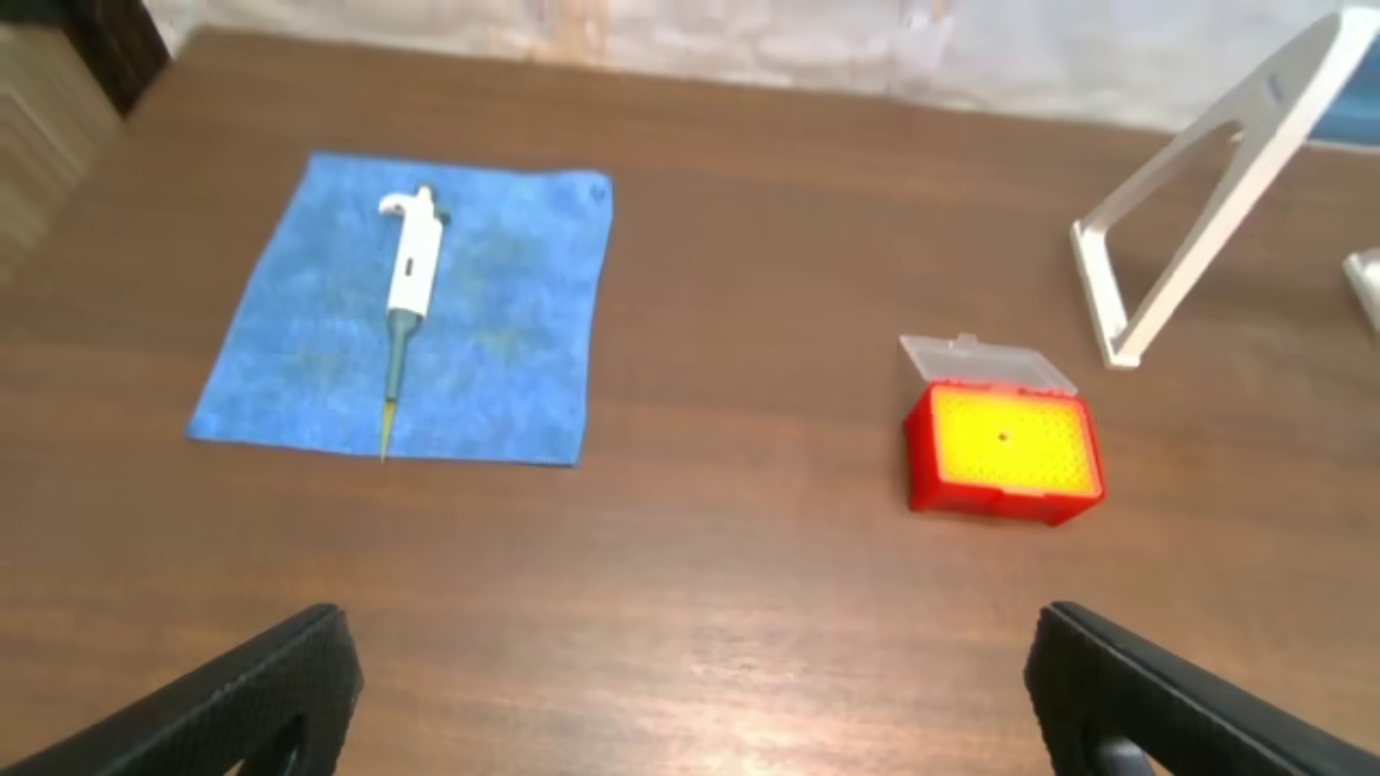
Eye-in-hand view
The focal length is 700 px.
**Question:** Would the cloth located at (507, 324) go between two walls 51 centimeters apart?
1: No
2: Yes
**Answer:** 2: Yes

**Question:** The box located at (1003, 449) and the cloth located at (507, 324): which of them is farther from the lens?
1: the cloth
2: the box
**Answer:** 1: the cloth

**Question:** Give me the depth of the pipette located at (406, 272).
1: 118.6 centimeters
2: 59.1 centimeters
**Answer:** 2: 59.1 centimeters

